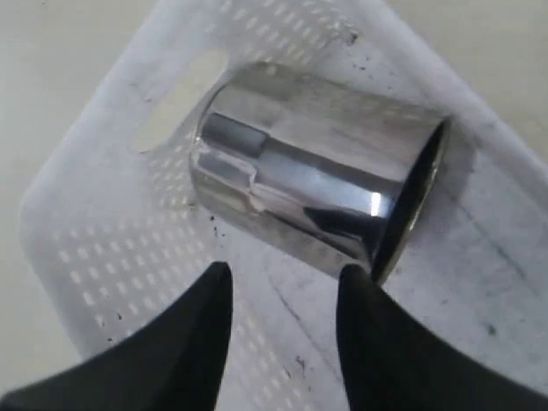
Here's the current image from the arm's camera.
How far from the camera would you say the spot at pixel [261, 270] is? About 8.8 inches.
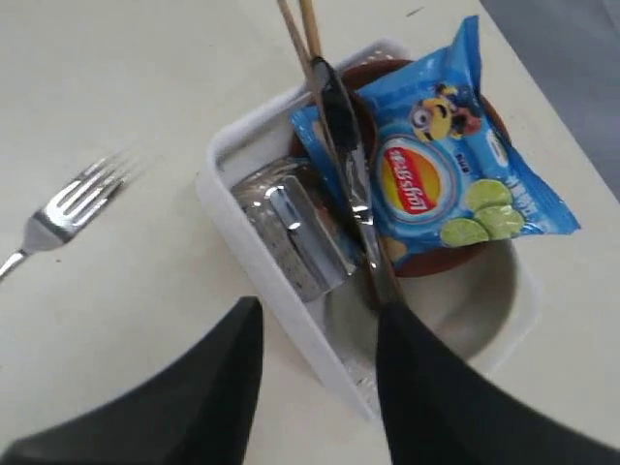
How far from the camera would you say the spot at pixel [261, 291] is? About 12.6 inches.
